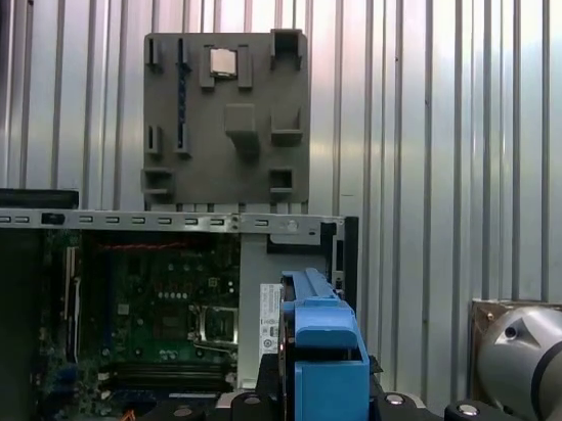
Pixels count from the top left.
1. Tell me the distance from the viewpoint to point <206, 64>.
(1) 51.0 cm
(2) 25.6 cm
1
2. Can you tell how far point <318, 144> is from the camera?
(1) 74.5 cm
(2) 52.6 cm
2
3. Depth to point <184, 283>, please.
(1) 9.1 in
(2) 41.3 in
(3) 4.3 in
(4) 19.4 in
4
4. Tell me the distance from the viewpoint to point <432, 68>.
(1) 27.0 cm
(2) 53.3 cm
2
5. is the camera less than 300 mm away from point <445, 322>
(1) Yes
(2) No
2
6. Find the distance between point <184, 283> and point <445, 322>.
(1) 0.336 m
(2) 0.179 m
1
